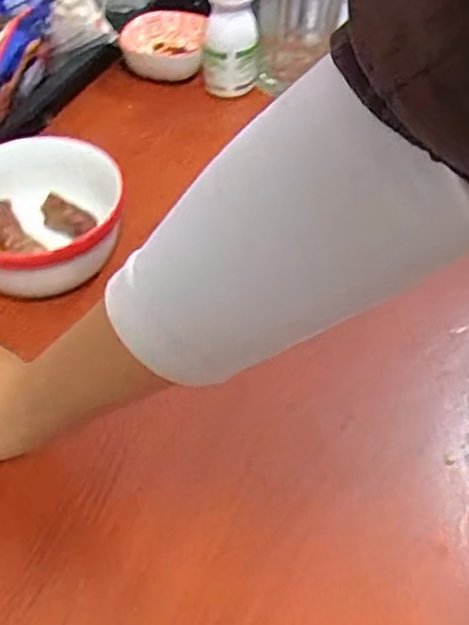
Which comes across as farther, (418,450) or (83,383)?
(418,450)

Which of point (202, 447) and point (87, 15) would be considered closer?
point (202, 447)

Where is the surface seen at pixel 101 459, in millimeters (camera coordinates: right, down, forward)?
(-76, 83, 389)

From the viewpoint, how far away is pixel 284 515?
387 millimetres

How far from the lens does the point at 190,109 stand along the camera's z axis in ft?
2.055

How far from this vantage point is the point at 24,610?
13.29 inches

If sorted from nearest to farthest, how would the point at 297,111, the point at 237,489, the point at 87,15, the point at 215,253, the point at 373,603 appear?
the point at 297,111 < the point at 215,253 < the point at 373,603 < the point at 237,489 < the point at 87,15

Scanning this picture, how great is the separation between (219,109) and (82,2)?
0.529 feet

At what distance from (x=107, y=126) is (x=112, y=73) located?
0.088 meters

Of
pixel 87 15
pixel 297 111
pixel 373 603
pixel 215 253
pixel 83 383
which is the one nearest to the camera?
pixel 297 111

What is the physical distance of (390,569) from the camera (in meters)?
0.369

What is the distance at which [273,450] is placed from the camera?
407 mm

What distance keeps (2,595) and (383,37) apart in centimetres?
30.9

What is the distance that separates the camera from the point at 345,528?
1.256 feet

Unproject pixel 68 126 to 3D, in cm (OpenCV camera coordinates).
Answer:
(-15.1, -16.9, 59.8)

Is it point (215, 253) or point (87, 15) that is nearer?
point (215, 253)

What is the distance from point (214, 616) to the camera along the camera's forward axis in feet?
1.149

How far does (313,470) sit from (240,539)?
0.059 metres

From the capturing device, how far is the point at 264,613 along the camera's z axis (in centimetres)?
35.4

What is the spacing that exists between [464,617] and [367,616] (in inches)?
1.77

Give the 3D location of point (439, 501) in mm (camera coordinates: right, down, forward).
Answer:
(110, 101, 388)

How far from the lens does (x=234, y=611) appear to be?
0.353 metres

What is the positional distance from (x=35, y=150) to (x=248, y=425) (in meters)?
0.251
